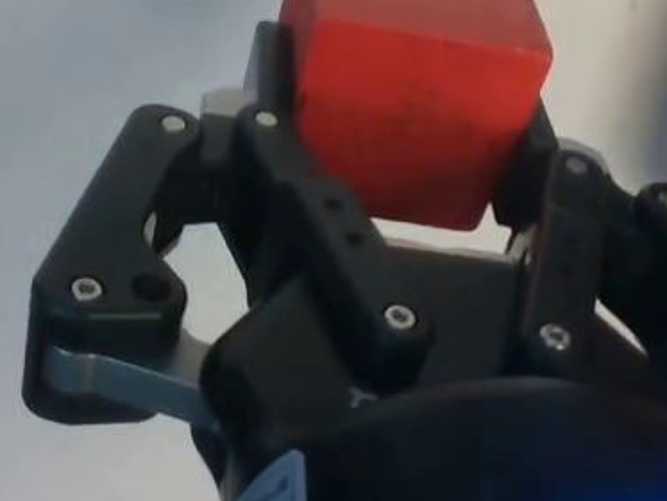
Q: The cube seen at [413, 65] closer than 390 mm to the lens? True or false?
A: True
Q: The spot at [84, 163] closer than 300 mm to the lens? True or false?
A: False
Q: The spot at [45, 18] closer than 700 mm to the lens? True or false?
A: True
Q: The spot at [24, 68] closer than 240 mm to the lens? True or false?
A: False
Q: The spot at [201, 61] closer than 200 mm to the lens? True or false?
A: False
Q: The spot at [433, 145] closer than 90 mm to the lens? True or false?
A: False
